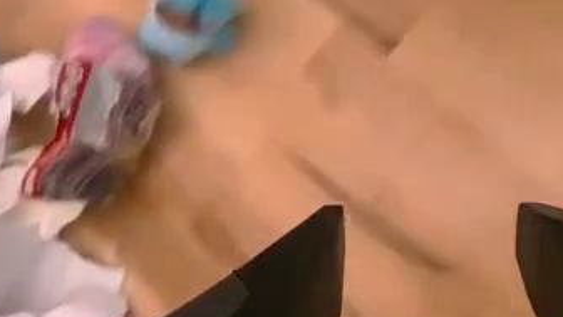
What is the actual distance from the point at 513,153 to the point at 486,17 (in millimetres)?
70

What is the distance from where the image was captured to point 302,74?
287 millimetres

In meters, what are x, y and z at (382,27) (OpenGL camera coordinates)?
(0.053, 0.068, -0.274)

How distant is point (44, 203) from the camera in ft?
1.01

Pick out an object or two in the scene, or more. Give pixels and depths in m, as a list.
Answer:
- trash (191, 19): 0.284 m

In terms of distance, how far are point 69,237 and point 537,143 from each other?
0.25 m

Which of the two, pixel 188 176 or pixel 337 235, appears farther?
pixel 188 176

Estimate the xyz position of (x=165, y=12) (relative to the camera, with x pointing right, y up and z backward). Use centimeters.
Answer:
(-5.8, 7.6, -29.0)

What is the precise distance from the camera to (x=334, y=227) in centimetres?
9.6

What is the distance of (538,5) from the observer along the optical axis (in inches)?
9.61

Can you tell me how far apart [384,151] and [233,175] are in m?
0.08

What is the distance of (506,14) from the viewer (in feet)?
0.82

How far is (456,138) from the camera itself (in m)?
0.25

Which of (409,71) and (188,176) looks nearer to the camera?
(409,71)

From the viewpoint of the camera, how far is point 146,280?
0.30m

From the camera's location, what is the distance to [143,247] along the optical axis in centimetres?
30.7

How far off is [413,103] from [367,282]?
90mm

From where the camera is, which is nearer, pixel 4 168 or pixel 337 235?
pixel 337 235
